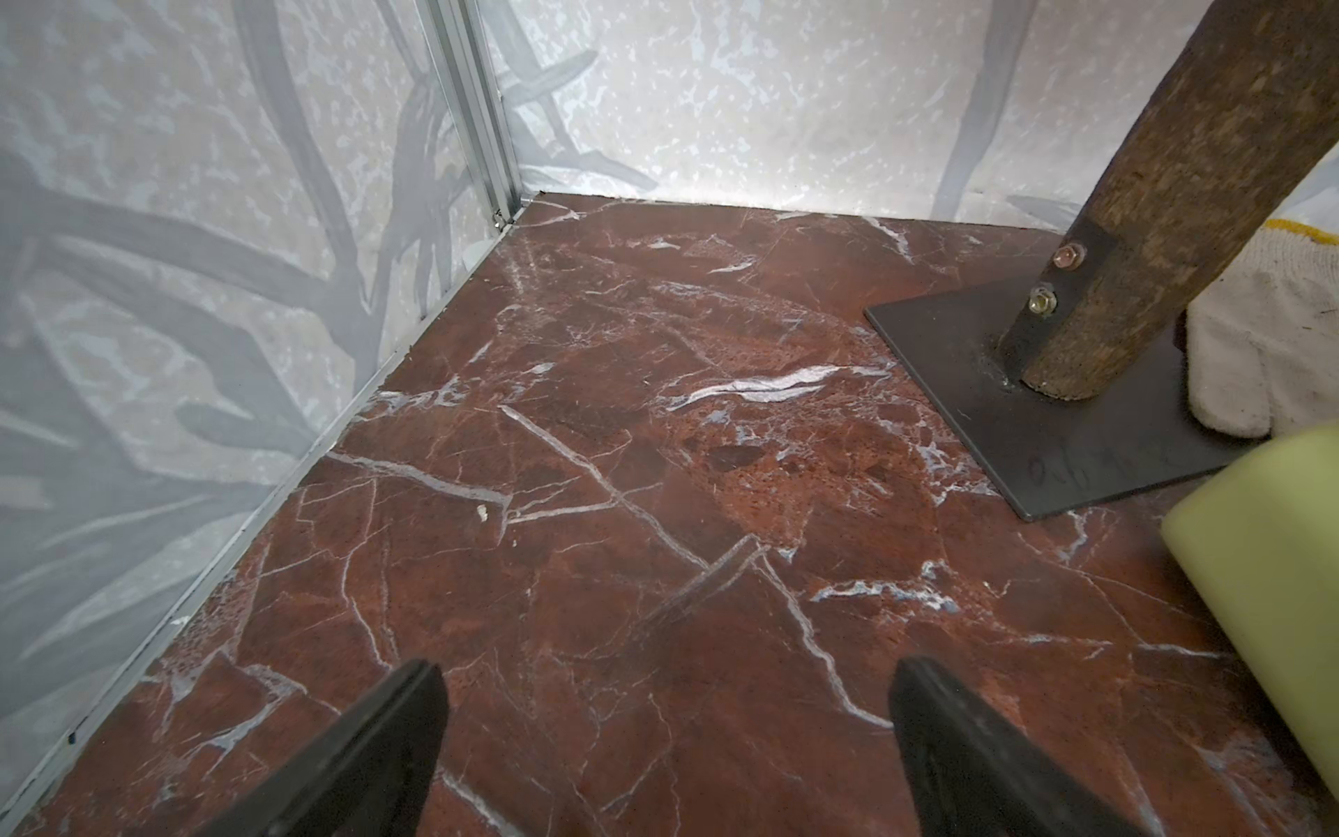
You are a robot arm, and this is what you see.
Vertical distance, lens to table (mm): 187
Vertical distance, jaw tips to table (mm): 82
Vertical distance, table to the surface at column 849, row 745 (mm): 0
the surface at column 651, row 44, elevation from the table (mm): 93
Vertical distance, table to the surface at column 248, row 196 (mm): 79
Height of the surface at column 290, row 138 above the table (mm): 91
